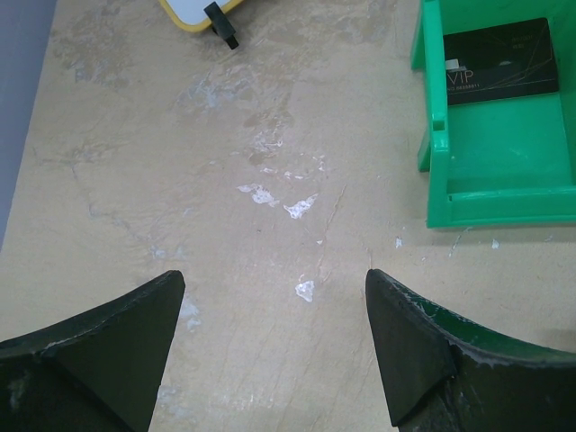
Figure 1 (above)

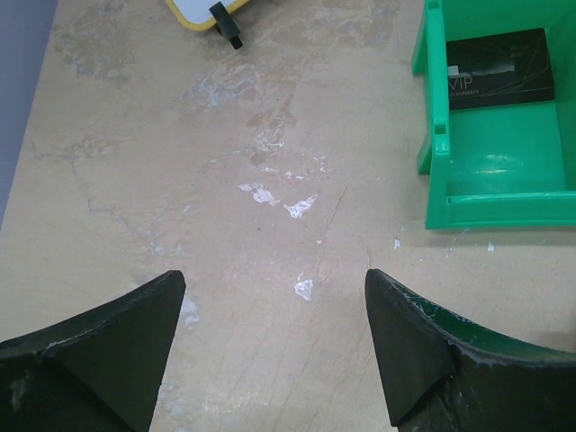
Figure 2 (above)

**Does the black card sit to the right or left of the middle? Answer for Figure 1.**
right

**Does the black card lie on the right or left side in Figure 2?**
right

